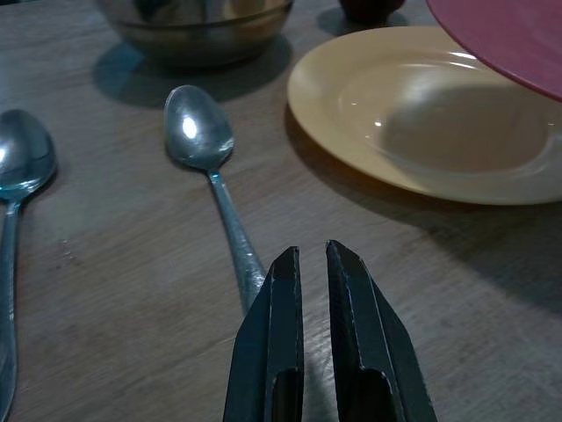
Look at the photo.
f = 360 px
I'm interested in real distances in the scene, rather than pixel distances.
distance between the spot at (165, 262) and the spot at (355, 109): 150mm.
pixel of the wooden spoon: Wooden spoon not visible.
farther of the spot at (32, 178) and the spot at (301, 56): The spot at (301, 56).
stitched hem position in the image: No stitched hem visible.
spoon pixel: (212, 168)
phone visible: 0.
